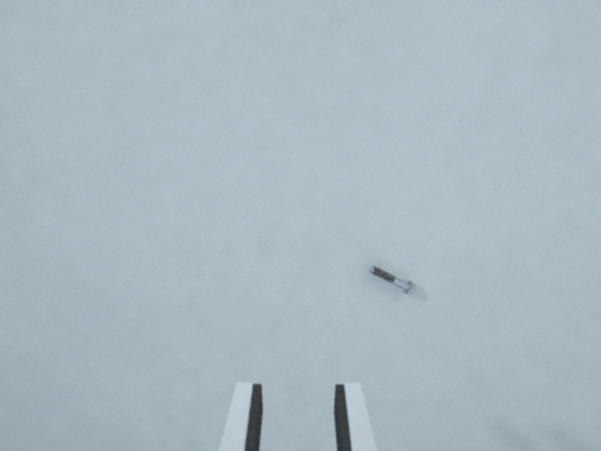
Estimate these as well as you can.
I need the actual distance from point [115, 300] to the bolt @ [393, 280], not the on-screen one. 13.7 centimetres
Say how much deeper the bolt @ [393, 280] sits than point [54, 50]. 4.4 centimetres
Tell me the depth offset from point [0, 54] to point [255, 290]. 5.1 centimetres
Is distance camera to point [416, 352] smaller than 54 centimetres? yes
